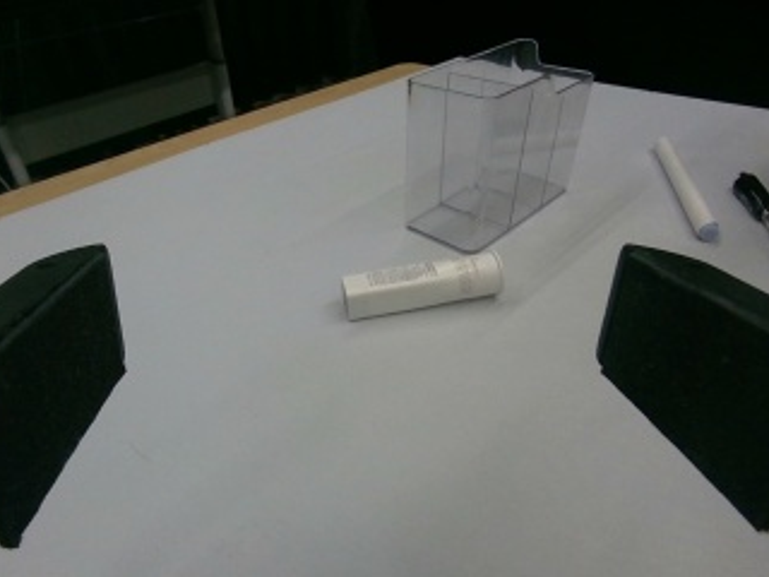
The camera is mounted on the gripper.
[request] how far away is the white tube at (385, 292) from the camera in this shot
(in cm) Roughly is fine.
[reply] ~29 centimetres
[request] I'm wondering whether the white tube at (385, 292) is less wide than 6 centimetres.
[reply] Yes
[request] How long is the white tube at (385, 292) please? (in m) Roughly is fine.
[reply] ~0.09 metres
